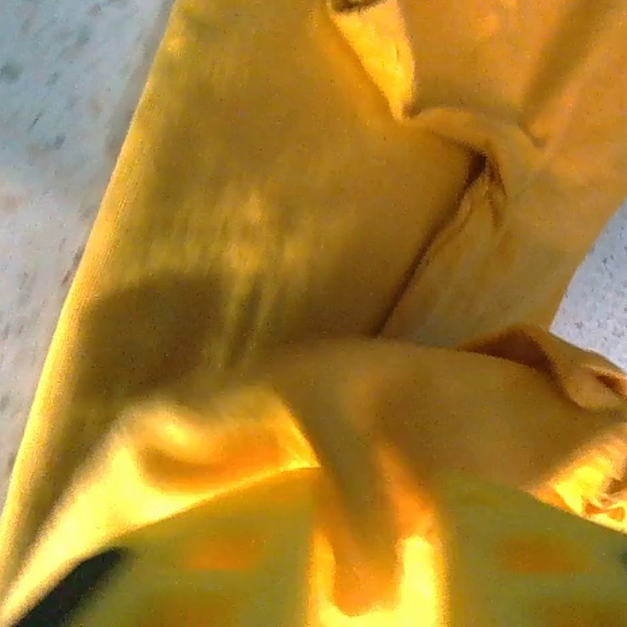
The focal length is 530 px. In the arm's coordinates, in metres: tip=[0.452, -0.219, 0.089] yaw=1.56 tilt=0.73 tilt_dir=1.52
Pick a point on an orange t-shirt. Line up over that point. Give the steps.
Orange t-shirt: pixel (287, 223)
Spot straight below the gripper: (375, 494)
Gap right in the image ≈ 0.028 m (measured parallel to the ground, though from here the point appears left of the landing spot)
Gap up in the image ≈ 0.025 m
Image right, in the arm's axes = (cos(yaw), sin(yaw)) = (cos(1.56), sin(1.56)) = (0.011, 1.000)
Image up, in the arm's axes = (-sin(yaw), cos(yaw)) = (-1.000, 0.011)
Move = gap right × image right + gap up × image up = 0.028 × (0.011, 1.000) + 0.025 × (-1.000, 0.011) = (-0.025, 0.028) m
New position = tip + move = (0.452, -0.219) + (-0.025, 0.028) = (0.427, -0.191) m
Length of the move = √((-0.025)² + 0.028²) = 0.038 m
Lined up already (within 0.02 m)? 0.038 ≥ 0.02, so no
